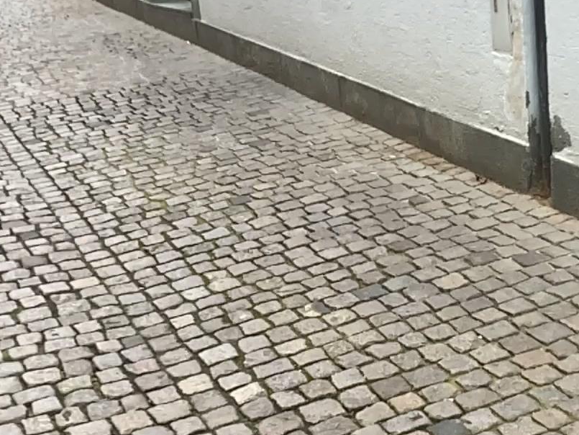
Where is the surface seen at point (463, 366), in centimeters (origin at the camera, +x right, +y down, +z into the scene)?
(46, 39, 303)

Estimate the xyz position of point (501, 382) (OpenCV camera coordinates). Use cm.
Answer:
(54, 42, 292)

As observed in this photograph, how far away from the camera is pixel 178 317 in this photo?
360cm

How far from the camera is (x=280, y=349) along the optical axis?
3282mm

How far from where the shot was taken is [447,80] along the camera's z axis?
185 inches

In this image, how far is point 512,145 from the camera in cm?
429

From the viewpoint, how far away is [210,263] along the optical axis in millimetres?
4006

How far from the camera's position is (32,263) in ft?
13.7

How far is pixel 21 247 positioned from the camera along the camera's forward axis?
14.3 feet

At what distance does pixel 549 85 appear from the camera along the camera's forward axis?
13.0 ft

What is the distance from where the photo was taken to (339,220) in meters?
4.24
